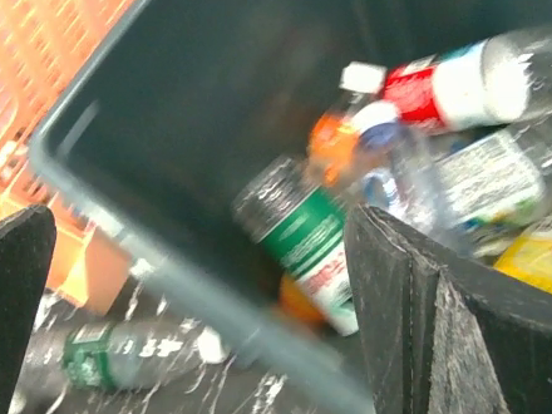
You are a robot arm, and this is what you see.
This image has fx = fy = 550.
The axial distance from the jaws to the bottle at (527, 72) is 0.20 m.
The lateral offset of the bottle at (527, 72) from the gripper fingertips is 0.22 m to the right.
